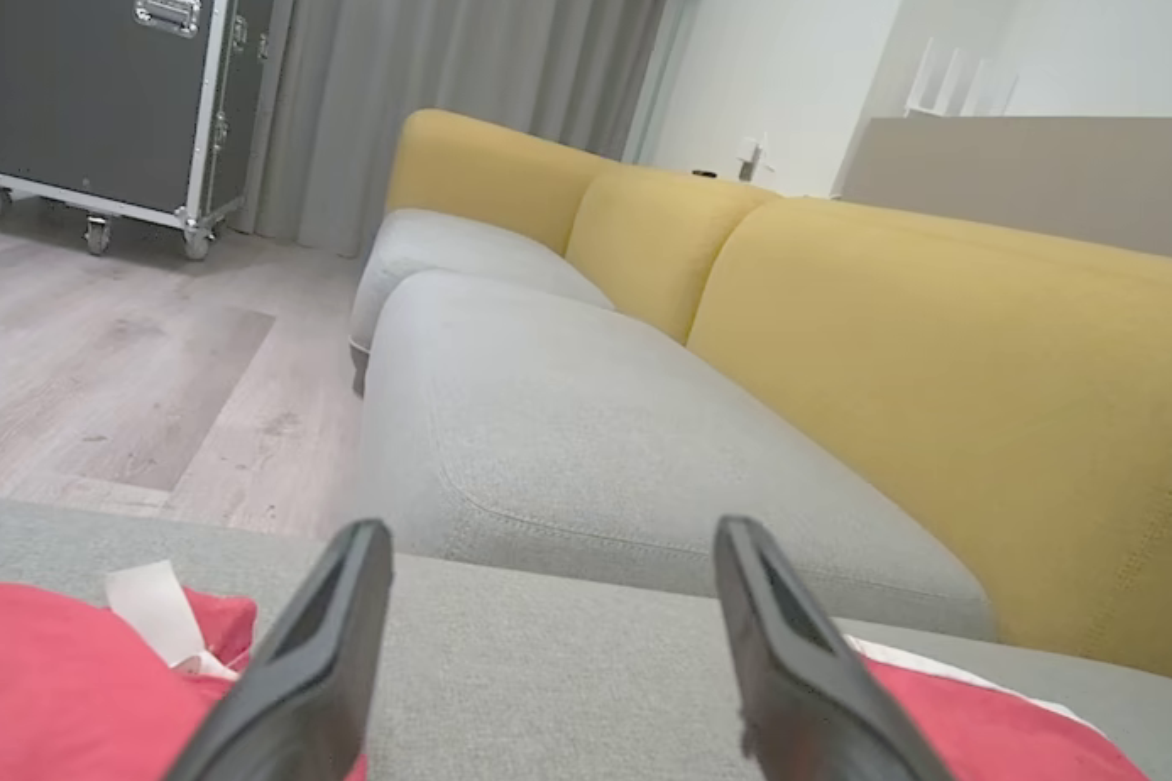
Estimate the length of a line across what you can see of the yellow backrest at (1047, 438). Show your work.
Physical span ≈ 40.9 cm
Edges: (998, 615), (1101, 247)
Span in pixels = √((1101 − 998)² + (615 − 247)²) = 382 px
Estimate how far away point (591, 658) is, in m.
0.382
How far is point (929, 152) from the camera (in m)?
1.600
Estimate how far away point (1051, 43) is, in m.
1.670
